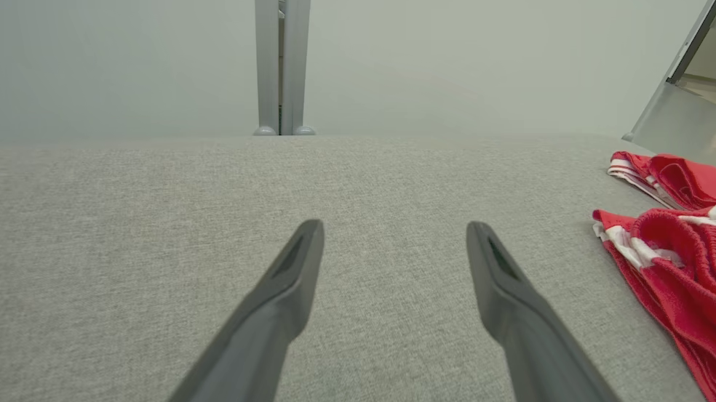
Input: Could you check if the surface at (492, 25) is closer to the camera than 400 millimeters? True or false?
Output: False.
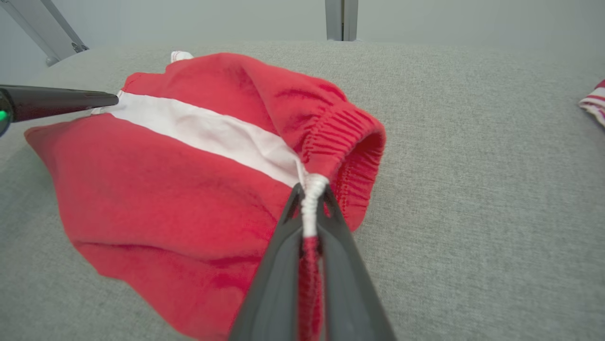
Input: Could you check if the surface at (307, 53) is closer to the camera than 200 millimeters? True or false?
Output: False.
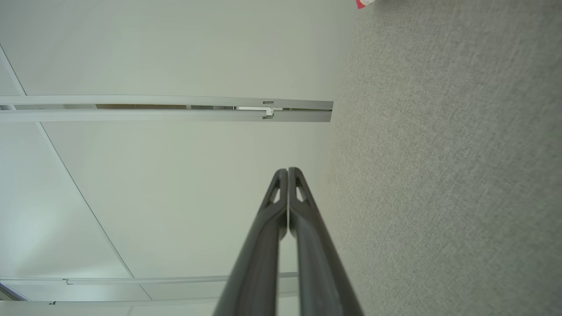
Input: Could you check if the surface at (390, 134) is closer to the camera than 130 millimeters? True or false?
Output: False.
